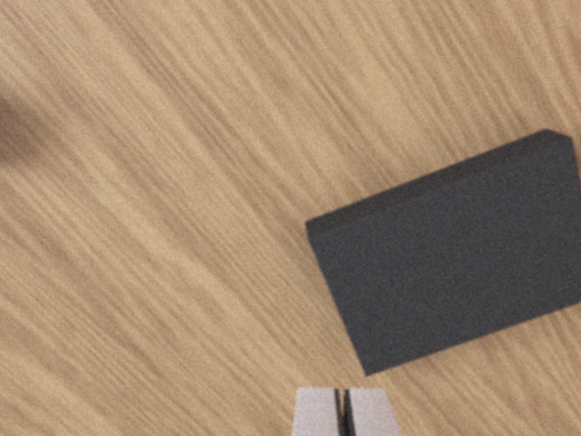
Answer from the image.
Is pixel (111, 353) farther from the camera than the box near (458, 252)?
Yes.

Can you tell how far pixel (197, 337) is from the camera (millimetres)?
244 millimetres.

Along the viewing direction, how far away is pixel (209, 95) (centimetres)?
20.7 centimetres.

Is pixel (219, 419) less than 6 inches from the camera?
No.

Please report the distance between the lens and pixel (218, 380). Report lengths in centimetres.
25.3 centimetres.

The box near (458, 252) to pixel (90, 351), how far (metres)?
0.177 metres.

